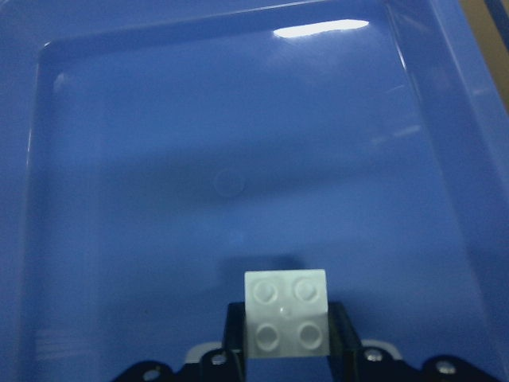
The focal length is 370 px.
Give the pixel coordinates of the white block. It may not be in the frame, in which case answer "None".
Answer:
(286,313)
